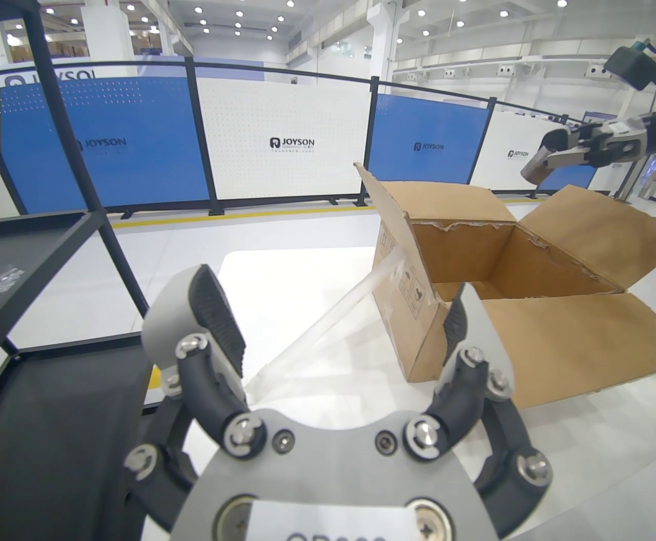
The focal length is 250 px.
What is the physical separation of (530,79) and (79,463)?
7.123 m

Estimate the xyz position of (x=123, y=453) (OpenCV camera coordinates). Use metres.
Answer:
(-0.393, 0.341, 0.423)

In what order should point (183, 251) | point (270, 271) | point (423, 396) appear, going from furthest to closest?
point (183, 251) → point (270, 271) → point (423, 396)

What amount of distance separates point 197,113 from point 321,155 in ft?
3.530

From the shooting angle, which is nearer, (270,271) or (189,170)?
(270,271)

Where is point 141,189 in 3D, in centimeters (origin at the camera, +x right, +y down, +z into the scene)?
(-162.4, -69.3, 199.8)

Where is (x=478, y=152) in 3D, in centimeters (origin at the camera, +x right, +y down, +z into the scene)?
(169.2, -138.0, 278.8)

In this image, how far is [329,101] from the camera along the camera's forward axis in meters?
2.099

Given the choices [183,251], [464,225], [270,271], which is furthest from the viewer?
[183,251]

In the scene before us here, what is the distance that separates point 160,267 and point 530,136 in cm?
408.0

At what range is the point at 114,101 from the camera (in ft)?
5.309

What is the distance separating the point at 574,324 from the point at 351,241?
179.2 cm

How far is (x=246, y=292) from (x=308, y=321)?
6.01 inches

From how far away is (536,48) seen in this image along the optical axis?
4167mm

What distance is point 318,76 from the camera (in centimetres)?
197.6

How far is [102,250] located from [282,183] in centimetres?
152.8

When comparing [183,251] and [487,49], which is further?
[487,49]

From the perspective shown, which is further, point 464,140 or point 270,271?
point 464,140

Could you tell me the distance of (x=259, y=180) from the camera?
2279mm

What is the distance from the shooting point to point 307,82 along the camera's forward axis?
1.992m

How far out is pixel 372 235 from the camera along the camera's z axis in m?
2.148

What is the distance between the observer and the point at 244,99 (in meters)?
1.887

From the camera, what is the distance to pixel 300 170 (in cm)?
235.8
